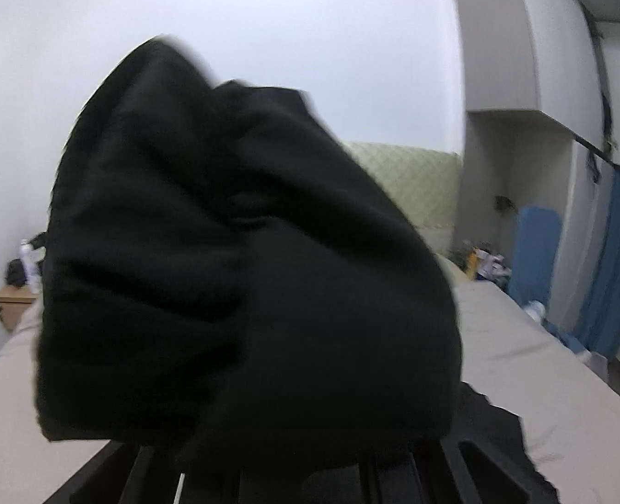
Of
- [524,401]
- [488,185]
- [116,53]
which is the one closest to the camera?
[524,401]

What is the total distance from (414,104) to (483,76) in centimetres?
37.7

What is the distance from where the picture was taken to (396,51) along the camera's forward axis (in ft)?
3.336

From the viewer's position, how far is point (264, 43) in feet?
3.040

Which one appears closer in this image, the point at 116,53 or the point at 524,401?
the point at 524,401

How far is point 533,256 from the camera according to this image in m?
0.873

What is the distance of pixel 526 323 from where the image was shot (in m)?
0.702

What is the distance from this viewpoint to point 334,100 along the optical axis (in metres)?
1.055

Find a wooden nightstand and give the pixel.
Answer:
(14, 308)

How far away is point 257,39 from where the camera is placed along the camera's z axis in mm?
914

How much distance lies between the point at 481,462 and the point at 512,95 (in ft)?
4.133

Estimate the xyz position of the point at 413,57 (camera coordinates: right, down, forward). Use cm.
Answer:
(48.9, -91.2, 103.6)

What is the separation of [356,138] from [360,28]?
54.5 centimetres

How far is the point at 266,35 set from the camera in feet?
2.995

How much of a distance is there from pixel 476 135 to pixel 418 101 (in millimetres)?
334

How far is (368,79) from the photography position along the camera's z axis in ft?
3.437

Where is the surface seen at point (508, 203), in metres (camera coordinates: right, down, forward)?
(1.083, -0.270, 1.252)

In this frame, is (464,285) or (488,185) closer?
(464,285)

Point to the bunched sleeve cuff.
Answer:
(240,271)
